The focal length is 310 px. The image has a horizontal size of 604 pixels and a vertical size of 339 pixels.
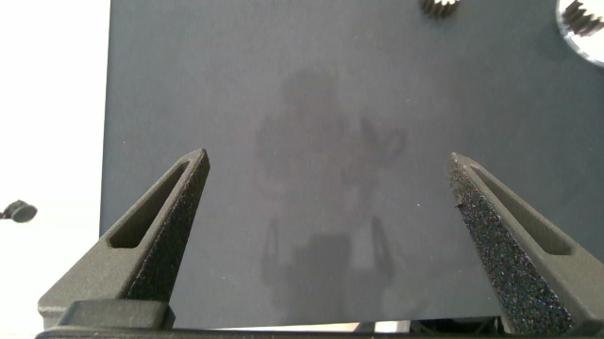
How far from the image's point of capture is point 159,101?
1.173ft

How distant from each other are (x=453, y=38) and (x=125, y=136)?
395mm

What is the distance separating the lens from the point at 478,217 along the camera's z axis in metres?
0.101

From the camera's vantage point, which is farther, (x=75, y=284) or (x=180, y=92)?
(x=180, y=92)

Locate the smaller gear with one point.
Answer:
(441, 8)

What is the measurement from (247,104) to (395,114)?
16.7 cm

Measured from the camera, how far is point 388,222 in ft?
1.044

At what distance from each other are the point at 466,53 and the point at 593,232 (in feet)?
0.734

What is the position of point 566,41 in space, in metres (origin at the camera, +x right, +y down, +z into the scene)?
(0.293, -0.141, 0.337)

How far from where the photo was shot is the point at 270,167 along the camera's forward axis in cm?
33.7

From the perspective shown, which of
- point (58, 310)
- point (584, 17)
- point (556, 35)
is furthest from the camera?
point (556, 35)

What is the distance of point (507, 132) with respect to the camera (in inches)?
12.81

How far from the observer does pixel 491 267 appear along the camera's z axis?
0.095m

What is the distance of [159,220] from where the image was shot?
0.084m

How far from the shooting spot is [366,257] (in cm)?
31.4

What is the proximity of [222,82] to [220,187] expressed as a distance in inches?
4.88

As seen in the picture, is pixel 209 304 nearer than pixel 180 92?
Yes

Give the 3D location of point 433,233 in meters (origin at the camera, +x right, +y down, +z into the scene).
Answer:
(0.135, 0.066, 0.313)
